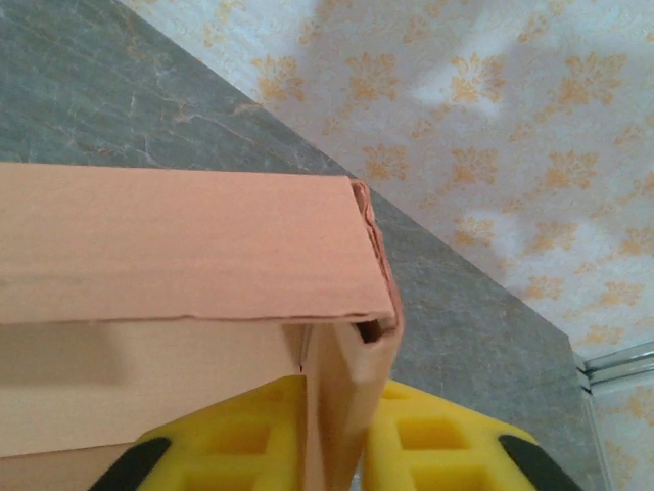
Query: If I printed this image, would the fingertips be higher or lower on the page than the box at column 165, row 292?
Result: lower
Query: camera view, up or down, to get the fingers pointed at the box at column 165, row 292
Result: up
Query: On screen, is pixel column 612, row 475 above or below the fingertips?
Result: below
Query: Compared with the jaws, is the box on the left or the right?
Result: left
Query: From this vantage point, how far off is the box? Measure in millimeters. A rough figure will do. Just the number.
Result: 57
